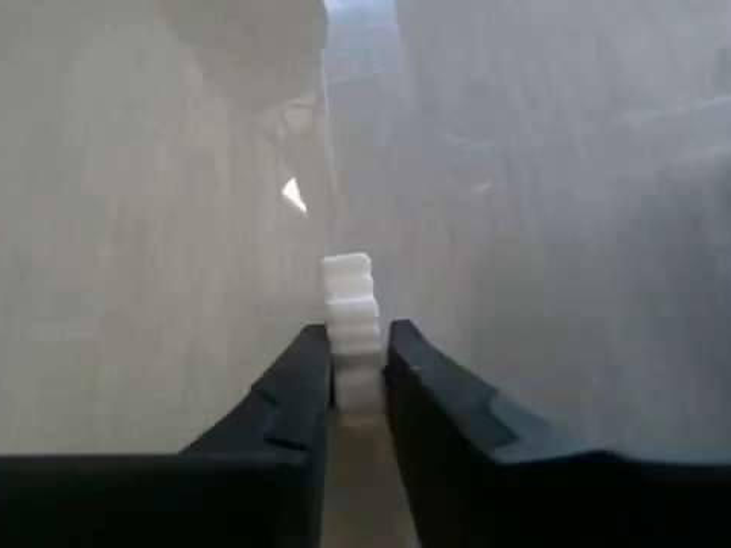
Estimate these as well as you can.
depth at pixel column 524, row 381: 10.2 cm.
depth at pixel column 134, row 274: 12.2 cm.
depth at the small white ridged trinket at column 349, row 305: 9.7 cm.
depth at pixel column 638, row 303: 10.6 cm.
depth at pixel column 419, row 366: 8.8 cm.
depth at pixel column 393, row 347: 9.8 cm.
